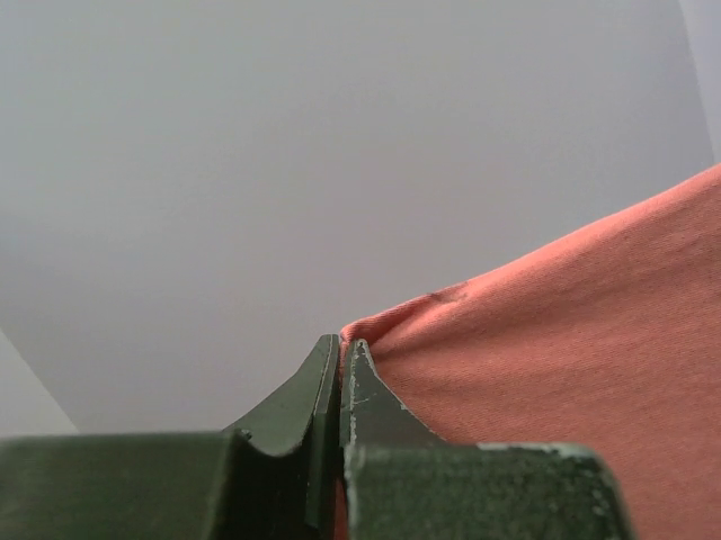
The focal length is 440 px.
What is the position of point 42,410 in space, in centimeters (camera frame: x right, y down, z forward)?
(-44.5, 18.7, 59.3)

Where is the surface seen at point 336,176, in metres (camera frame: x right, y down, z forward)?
(-0.046, -0.144, 0.647)

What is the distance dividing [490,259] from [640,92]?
0.414 metres

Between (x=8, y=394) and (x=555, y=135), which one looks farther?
(x=555, y=135)

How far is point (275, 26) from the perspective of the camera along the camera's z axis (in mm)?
592

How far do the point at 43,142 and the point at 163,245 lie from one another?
18.5cm

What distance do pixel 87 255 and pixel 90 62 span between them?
243 mm

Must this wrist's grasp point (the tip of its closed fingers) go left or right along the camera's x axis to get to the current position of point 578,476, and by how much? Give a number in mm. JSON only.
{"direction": "right", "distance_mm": 24}

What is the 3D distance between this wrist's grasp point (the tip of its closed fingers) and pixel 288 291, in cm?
52.0

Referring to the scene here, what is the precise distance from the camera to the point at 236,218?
0.619 m

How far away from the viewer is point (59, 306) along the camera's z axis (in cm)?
57.3

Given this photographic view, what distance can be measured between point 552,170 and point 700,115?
34.8cm

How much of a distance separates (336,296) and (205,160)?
0.269 m

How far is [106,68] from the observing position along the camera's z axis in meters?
0.545

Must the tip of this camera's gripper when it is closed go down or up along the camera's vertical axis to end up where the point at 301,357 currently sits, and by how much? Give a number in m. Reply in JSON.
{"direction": "down", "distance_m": 0.104}

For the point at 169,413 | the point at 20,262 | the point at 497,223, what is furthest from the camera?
the point at 497,223

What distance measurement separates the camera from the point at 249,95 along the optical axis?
59.8 centimetres

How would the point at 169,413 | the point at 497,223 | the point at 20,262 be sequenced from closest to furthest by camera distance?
1. the point at 20,262
2. the point at 169,413
3. the point at 497,223

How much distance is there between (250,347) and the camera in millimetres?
654

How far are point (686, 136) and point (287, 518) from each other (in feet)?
3.382

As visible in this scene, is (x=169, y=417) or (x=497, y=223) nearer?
(x=169, y=417)

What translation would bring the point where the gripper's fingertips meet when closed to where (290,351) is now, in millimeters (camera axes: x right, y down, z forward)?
(-111, 95, 523)

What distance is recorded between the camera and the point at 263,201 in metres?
0.626

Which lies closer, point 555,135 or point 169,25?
point 169,25

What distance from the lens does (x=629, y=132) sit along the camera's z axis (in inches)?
30.96

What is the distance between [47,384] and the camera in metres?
0.585

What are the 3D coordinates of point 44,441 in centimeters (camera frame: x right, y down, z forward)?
(-2.4, 1.3, 3.3)
